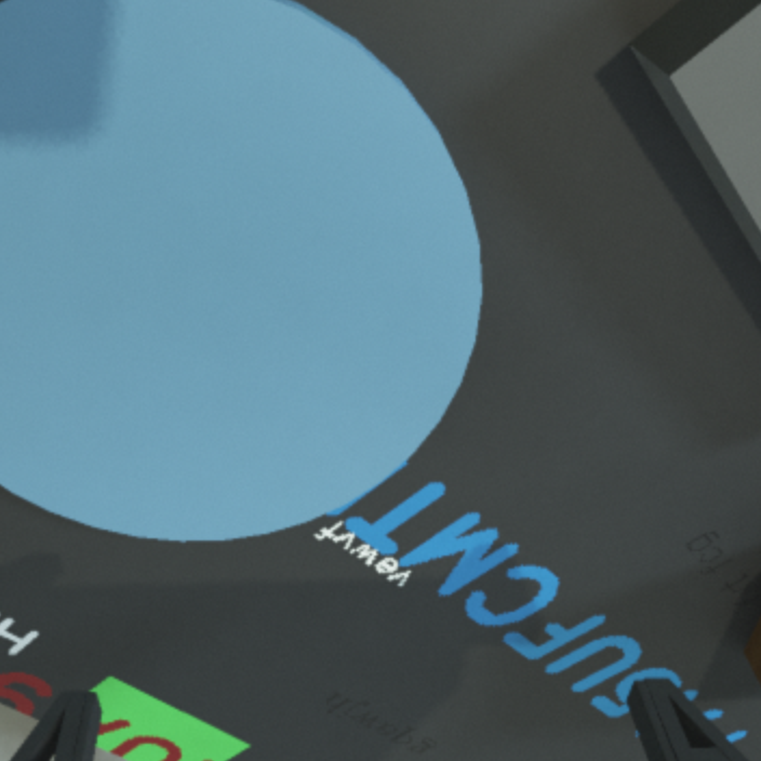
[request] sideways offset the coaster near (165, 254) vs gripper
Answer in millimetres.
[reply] Left 29 mm.
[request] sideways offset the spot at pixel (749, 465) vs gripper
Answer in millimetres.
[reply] Right 77 mm.
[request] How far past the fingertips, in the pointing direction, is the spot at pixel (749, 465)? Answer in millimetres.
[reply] 47 mm.
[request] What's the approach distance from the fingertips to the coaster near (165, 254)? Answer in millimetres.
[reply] 42 mm.
